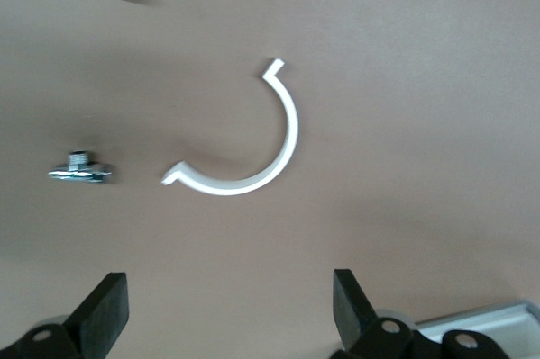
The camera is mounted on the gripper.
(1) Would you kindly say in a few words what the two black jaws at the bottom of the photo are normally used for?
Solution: Gripping objects
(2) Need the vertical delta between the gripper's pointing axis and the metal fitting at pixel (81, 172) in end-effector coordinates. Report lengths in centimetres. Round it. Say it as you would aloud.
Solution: one centimetre up
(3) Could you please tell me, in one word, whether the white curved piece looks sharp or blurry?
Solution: Sharp
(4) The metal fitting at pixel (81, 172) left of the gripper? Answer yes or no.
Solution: yes
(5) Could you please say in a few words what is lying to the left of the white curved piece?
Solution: A small shiny metal fitting
